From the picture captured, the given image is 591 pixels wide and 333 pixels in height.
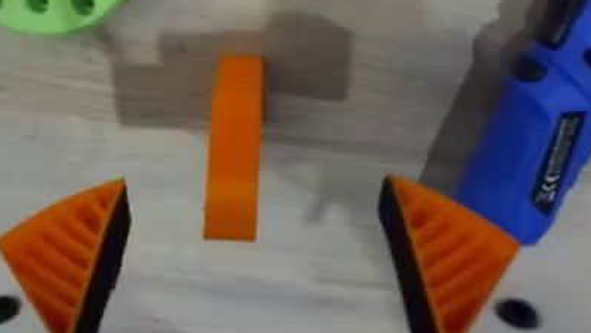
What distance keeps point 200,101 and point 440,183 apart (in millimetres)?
133

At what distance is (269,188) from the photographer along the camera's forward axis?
0.294m

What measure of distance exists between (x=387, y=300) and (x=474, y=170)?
0.116 meters

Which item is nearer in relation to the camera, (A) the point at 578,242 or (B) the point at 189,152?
(B) the point at 189,152

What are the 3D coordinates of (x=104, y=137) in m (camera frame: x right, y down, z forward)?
(-0.098, -0.015, 0.273)

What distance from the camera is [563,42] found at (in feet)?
0.739

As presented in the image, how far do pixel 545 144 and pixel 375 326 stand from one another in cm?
16.6

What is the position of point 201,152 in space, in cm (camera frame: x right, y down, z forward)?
(-4.9, -0.7, 28.1)

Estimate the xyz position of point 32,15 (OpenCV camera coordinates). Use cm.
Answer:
(-11.0, -6.3, 22.0)

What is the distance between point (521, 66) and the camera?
23.7cm

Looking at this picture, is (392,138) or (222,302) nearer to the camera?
(392,138)

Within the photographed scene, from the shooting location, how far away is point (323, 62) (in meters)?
0.259

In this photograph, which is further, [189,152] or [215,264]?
[215,264]

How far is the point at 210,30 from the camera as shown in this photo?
248 millimetres

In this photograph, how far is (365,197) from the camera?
30.0 centimetres

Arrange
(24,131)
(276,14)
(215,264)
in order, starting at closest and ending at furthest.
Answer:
(276,14) < (24,131) < (215,264)

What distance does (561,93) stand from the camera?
0.229m

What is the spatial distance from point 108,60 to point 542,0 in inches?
7.72

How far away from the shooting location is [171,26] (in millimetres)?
246

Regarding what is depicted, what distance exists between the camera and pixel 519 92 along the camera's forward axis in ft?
0.777

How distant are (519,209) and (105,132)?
19.9 centimetres

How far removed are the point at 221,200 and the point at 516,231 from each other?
0.141 m

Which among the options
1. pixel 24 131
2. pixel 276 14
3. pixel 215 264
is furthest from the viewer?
pixel 215 264
